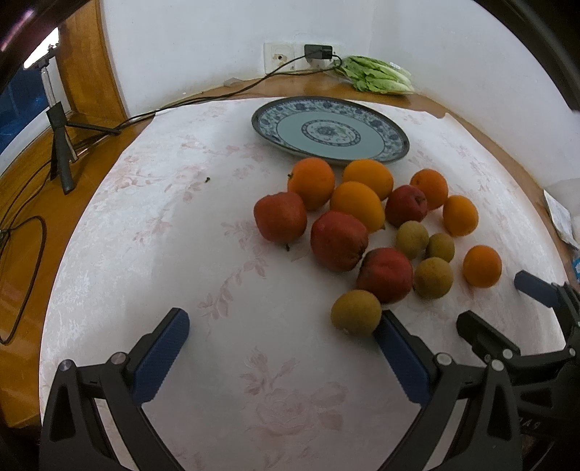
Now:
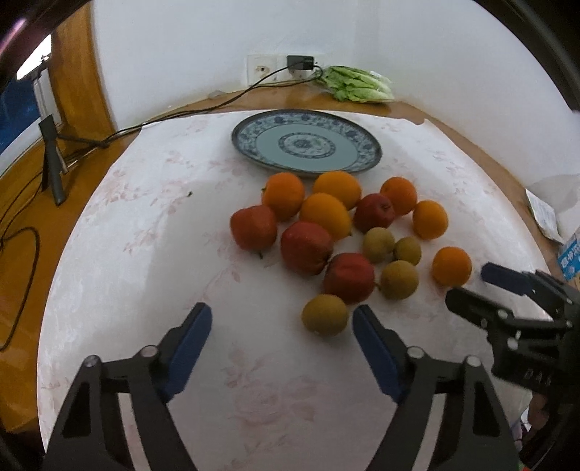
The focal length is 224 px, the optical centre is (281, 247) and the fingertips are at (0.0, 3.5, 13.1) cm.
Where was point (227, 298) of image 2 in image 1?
[250, 295]
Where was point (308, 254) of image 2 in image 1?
[342, 248]
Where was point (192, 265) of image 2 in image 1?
[210, 256]
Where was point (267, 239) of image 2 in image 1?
[295, 229]
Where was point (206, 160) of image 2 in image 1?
[225, 146]
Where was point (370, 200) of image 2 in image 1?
[403, 192]
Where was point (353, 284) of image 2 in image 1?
[391, 281]
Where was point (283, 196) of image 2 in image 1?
[312, 183]
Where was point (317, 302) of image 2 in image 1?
[347, 299]
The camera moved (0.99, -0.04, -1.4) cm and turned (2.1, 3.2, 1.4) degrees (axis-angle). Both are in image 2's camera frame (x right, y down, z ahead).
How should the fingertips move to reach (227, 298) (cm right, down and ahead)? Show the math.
In image 1: (250, 295)
Lens distortion: too large to triangulate
Estimated depth: about 13.4 cm
Right of the camera: about -3.3 cm
Down from the camera: about 3.2 cm
From the fingertips = (right, down, depth) - fingertips = (-3.3, 3.2, 13.4) - (0.0, 3.5, 13.1) = (-3.3, -0.3, 0.3) cm
Between the fingers? maybe
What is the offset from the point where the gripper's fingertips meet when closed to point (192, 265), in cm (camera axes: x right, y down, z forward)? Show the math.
In image 1: (210, 256)
Lens distortion: small
With the camera's turn undone = (210, 256) rotated by (-2.1, -3.2, -1.4) degrees = (196, 266)
Parallax in x = 196 - 192 = 4 px, too small to triangulate
Estimated depth: about 14.7 cm
Right of the camera: about -6.2 cm
Down from the camera: about 1.2 cm
From the fingertips = (right, down, depth) - fingertips = (-6.2, 1.2, 14.7) - (0.0, 3.5, 13.1) = (-6.2, -2.3, 1.6) cm
Between the fingers? no
